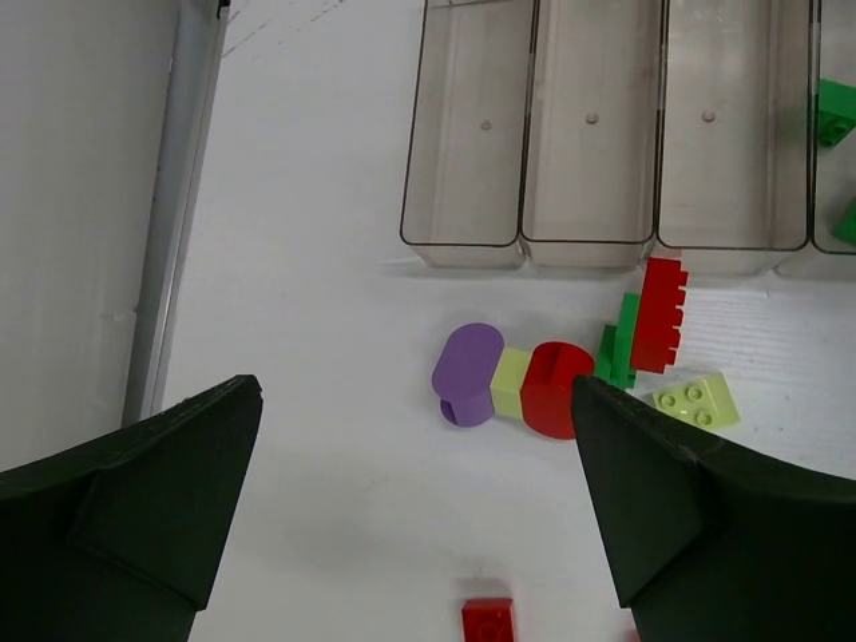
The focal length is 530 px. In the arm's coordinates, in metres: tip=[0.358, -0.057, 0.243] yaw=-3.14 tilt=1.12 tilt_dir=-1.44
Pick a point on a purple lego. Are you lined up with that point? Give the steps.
Purple lego: at (467, 372)
Going straight down, the gripper lands at: (501, 416)
Error right in the picture ≈ -0.019 m
Error up in the picture ≈ 0.027 m
Picture right, in the arm's axes = (cos(yaw), sin(yaw)) = (cos(-3.14), sin(-3.14)) = (-1.000, -0.002)
Picture up, in the arm's axes = (-sin(yaw), cos(yaw)) = (0.002, -1.000)
Move = error right × picture right + error up × picture up = -0.019 × (-1.000, -0.002) + 0.027 × (0.002, -1.000) = (0.019, -0.027) m
Target = tip + move = (0.358, -0.057) + (0.019, -0.027) = (0.377, -0.084) m
Length of the move = √(0.019² + (-0.027)²) = 0.033 m
Lined up (within 0.02 m)? 0.033 ≥ 0.02, so no
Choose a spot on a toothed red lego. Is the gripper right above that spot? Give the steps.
Toothed red lego: at (660, 314)
Going straight down, the gripper lands at: (501, 416)
Error right in the picture ≈ 0.095 m
Error up in the picture ≈ 0.053 m
Picture right, in the arm's axes = (cos(yaw), sin(yaw)) = (cos(-3.14), sin(-3.14)) = (-1.000, -0.002)
Picture up, in the arm's axes = (-sin(yaw), cos(yaw)) = (0.002, -1.000)
Move = error right × picture right + error up × picture up = 0.095 × (-1.000, -0.002) + 0.053 × (0.002, -1.000) = (-0.095, -0.053) m
Target = tip + move = (0.358, -0.057) + (-0.095, -0.053) = (0.263, -0.110) m
Length of the move = √((-0.095)² + (-0.053)²) = 0.109 m
Lined up (within 0.02 m)? 0.109 ≥ 0.02, so no
